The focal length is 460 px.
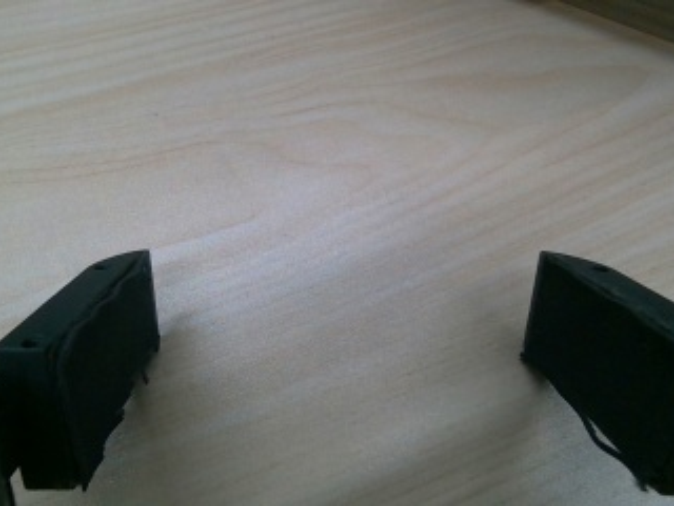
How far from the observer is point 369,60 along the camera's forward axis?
14.6cm

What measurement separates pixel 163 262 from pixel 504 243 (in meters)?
0.08

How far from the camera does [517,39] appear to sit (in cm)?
15.5

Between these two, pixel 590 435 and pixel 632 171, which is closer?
pixel 590 435

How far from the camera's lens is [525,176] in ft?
0.42

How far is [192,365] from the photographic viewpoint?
0.10 meters

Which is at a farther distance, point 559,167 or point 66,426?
point 559,167

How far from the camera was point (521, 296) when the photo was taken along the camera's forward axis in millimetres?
111

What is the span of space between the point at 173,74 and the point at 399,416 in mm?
118

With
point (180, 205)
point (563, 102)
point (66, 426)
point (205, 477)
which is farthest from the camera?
point (563, 102)

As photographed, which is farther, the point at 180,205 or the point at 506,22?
the point at 506,22

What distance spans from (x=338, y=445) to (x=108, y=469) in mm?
46

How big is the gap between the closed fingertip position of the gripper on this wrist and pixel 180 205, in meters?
0.05

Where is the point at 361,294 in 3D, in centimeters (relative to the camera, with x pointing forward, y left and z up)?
(10.8, -0.5, -1.0)

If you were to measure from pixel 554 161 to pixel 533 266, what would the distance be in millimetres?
35

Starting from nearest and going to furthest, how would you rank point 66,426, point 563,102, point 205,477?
point 66,426 → point 205,477 → point 563,102

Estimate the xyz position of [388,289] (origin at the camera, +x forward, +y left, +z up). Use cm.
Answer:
(10.9, -1.2, -0.9)

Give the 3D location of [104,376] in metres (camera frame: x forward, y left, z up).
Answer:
(0.068, 0.036, -0.019)

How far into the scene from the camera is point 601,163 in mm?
131

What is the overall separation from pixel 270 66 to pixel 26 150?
0.08 metres

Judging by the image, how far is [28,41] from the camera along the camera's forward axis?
0.468 ft

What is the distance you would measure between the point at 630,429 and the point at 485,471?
0.03 metres

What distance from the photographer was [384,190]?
4.82 inches

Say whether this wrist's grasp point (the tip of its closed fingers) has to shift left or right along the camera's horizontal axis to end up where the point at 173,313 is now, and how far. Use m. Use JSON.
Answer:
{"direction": "left", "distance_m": 0.038}

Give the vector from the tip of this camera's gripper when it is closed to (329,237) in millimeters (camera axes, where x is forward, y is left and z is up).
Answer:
(1, 3, 11)

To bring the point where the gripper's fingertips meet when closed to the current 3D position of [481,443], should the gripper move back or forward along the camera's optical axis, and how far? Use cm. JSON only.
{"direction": "back", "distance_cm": 1.9}

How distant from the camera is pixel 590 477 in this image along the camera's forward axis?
0.09 metres
